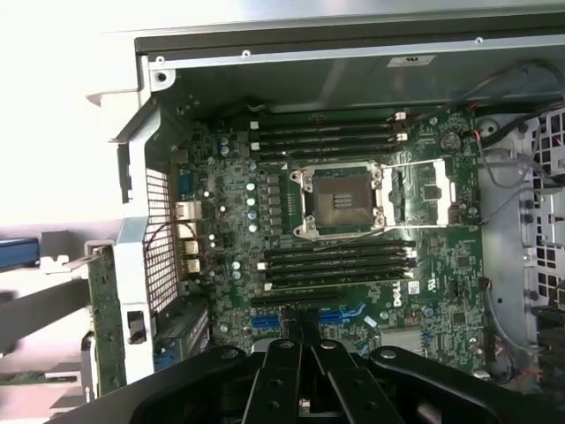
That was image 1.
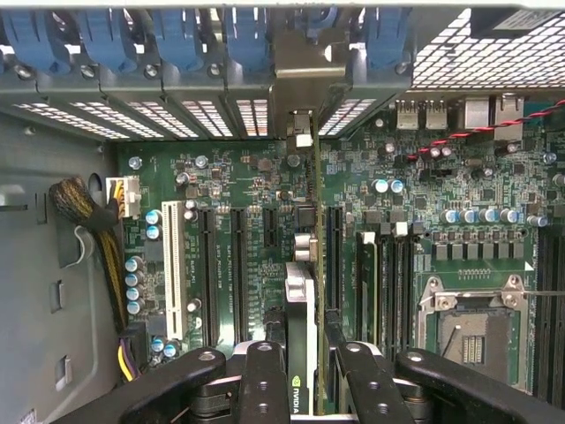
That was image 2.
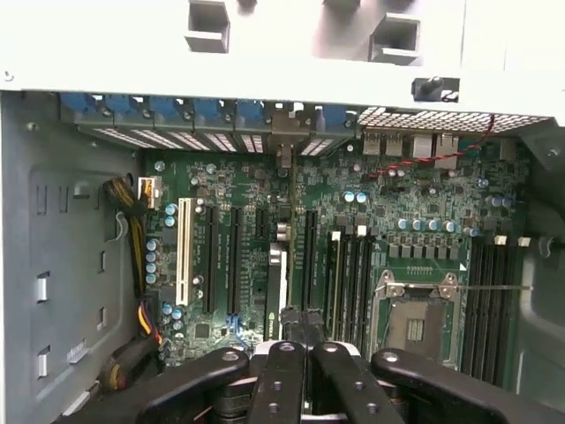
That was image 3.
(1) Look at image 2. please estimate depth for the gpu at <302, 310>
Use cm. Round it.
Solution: ~13 centimetres.
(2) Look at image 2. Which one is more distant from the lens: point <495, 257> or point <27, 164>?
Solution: Point <495, 257>.
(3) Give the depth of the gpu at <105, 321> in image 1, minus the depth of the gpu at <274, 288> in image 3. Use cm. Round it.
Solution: 8 centimetres.
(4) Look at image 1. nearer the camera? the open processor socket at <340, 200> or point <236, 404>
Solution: Point <236, 404>.
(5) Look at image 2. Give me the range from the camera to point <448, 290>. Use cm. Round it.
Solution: ~23 centimetres.
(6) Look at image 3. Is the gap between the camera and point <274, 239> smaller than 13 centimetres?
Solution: No.
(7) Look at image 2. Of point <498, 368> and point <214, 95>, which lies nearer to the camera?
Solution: Point <214, 95>.
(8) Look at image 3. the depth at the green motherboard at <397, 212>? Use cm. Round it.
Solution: ~29 centimetres.
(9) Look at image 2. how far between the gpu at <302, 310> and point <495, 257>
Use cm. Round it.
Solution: ~16 centimetres.
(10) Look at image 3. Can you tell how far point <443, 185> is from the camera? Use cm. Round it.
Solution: ~29 centimetres.
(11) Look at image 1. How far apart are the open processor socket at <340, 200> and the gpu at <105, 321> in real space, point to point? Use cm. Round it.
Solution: ~24 centimetres.
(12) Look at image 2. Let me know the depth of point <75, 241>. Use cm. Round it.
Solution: ~18 centimetres.
